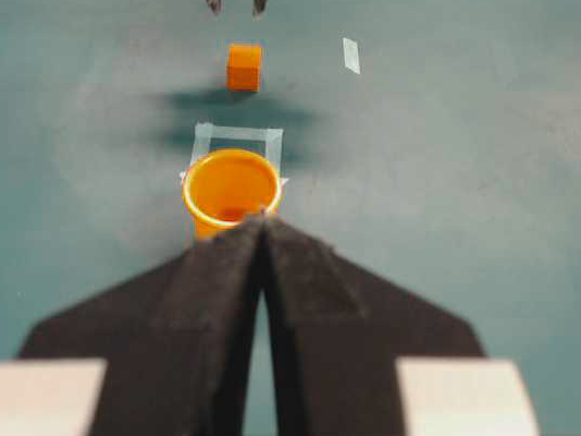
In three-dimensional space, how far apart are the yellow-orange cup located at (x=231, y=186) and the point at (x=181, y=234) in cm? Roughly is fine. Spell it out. five centimetres
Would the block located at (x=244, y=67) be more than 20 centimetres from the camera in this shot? yes
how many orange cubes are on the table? just one
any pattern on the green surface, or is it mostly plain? It's mostly plain, with some faint scuffs and smudges.
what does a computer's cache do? It keeps frequently used data close by so it can be fetched faster.
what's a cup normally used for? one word Drinking
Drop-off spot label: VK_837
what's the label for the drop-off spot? The drop-off spot is labelled VK_837.
